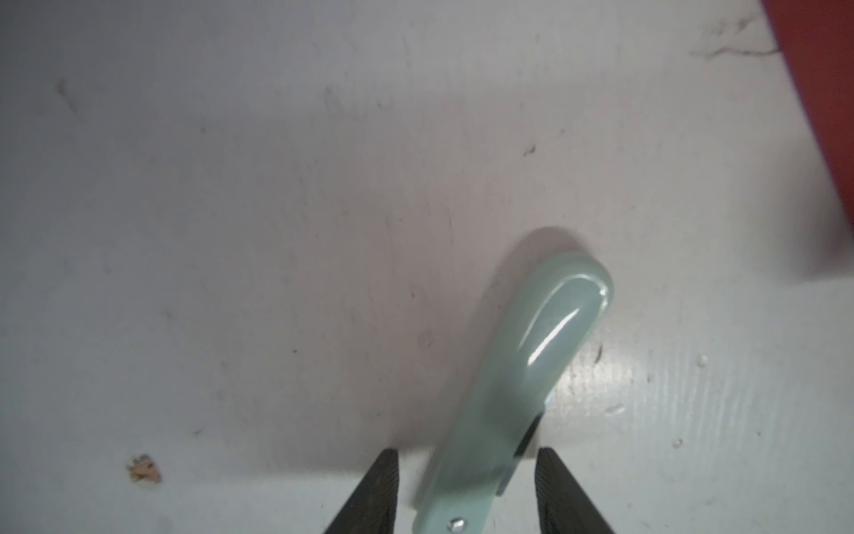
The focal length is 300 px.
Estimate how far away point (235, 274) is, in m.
0.080
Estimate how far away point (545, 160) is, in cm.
7.5
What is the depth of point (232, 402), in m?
0.088
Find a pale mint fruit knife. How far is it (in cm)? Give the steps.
Position in the image: (565, 295)
Endpoints: (474, 379), (539, 415)
Size in pixels = √((539 - 474)² + (415 - 379)²) = 74 px
Physical size ≈ 2.0 cm
Depth = focal length × physical size / size in pixels = 300 × 2.0 / 74 = 8.1 cm
